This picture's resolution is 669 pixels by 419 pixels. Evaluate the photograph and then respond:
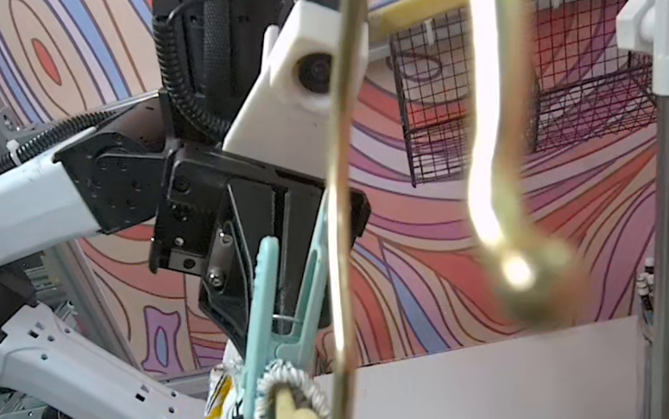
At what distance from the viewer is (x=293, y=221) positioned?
25.9 centimetres

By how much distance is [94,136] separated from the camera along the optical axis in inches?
14.56

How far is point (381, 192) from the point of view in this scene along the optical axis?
2.452 ft

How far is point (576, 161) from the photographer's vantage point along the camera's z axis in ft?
2.362

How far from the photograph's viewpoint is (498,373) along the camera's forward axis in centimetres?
69.2

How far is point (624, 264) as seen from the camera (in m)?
0.758

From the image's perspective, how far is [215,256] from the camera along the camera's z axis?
0.283 meters

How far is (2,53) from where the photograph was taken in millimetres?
700

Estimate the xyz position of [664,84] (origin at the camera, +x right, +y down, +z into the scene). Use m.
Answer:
(0.181, -0.061, 0.337)

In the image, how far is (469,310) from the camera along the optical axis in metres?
0.799
